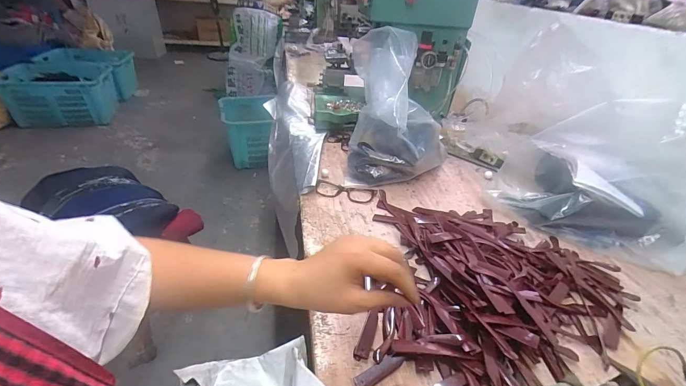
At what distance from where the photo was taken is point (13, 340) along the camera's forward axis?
0.611ft

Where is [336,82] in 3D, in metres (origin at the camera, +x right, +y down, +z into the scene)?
(-0.027, -0.457, 1.311)

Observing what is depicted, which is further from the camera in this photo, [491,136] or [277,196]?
[277,196]

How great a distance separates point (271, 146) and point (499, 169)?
1.01 metres

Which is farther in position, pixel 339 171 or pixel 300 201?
pixel 339 171

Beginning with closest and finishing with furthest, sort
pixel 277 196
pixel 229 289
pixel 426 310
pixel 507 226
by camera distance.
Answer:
1. pixel 229 289
2. pixel 426 310
3. pixel 507 226
4. pixel 277 196

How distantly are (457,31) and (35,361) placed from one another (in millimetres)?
1122

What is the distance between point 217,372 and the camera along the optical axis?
508 mm

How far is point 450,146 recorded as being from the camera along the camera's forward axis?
41.63 inches

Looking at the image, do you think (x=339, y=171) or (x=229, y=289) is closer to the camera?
(x=229, y=289)

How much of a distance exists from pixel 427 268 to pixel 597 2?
3.631 feet

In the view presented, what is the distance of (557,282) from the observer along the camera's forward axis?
567 millimetres

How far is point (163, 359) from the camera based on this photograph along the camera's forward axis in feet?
4.36

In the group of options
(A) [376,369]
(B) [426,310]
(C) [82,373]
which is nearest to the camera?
(C) [82,373]

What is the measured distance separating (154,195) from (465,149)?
1100 mm

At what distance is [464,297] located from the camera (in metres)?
0.52

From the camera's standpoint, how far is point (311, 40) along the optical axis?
7.893ft

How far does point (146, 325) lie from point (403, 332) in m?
1.34

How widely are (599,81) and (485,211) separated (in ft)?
1.50

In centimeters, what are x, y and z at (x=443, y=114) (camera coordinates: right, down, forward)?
(36.9, -28.8, 117.2)

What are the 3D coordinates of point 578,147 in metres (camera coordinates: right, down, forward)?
(0.551, -0.107, 0.743)

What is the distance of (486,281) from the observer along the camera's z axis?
0.52m

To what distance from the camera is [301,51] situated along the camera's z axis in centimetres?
224.2
